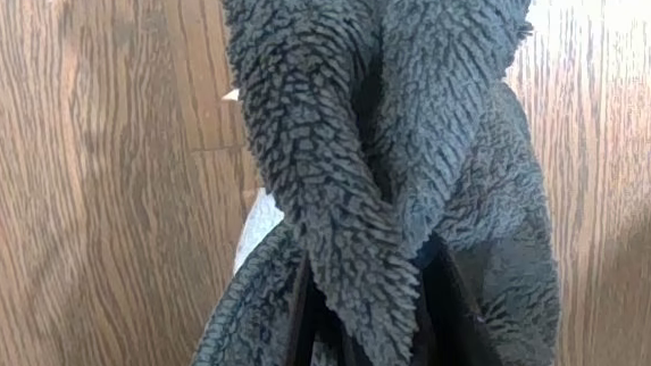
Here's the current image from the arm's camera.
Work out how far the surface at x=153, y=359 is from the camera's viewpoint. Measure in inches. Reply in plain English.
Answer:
From the viewpoint of this photo, the surface at x=153, y=359 is 19.8 in away.
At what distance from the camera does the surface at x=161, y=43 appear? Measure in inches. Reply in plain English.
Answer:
The surface at x=161, y=43 is at a depth of 17.4 in.
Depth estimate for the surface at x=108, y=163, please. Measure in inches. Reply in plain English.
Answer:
From the look of it, the surface at x=108, y=163 is 18.1 in from the camera.
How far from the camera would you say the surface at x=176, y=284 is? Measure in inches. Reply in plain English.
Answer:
From where the picture was taken, the surface at x=176, y=284 is about 19.2 in away.
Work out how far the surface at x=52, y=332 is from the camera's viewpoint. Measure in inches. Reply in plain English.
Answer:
The depth of the surface at x=52, y=332 is 19.5 in.
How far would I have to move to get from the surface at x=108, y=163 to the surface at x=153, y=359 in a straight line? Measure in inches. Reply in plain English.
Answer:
As the crow flies, the surface at x=108, y=163 to the surface at x=153, y=359 is 5.7 in.
